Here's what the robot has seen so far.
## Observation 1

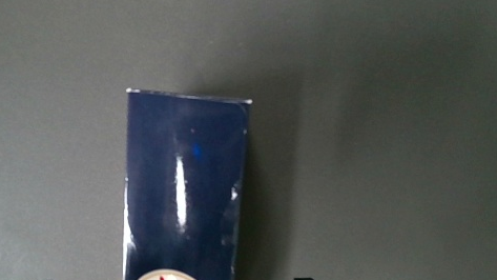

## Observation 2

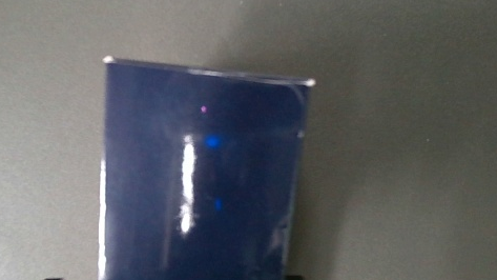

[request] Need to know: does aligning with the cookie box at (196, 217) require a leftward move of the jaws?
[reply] no
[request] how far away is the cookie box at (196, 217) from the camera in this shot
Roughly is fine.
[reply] 11 centimeters
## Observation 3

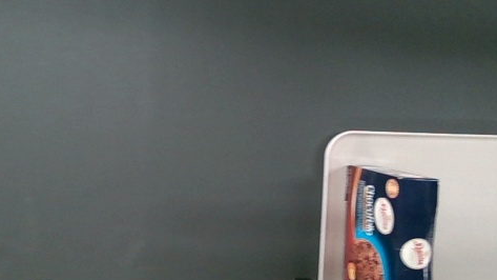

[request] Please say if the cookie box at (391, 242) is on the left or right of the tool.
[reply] right
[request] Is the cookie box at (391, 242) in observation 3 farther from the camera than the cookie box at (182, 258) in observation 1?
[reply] yes
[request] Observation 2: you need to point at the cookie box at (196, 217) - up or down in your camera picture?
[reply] up
